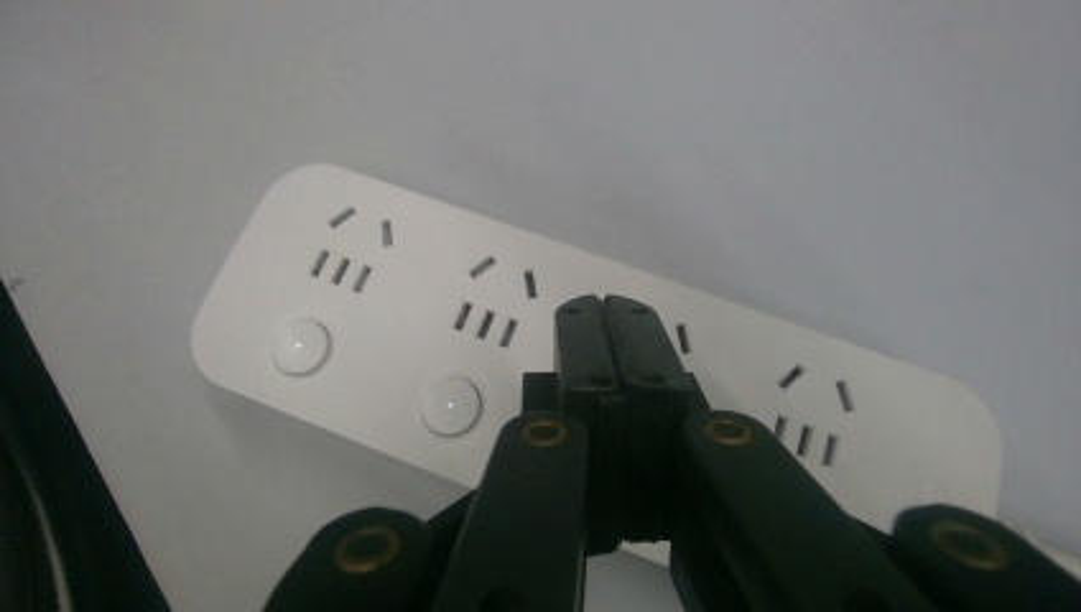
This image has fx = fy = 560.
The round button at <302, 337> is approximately 15 mm in width.
